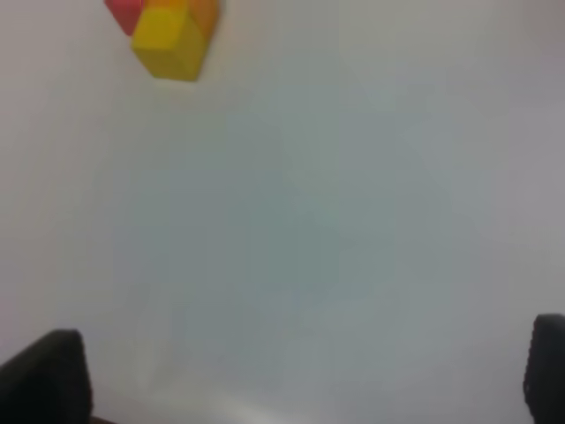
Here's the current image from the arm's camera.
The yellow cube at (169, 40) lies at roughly 16.2 inches from the camera.
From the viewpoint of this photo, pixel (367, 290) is 14.0 inches away.
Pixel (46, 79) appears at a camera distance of 18.5 inches.
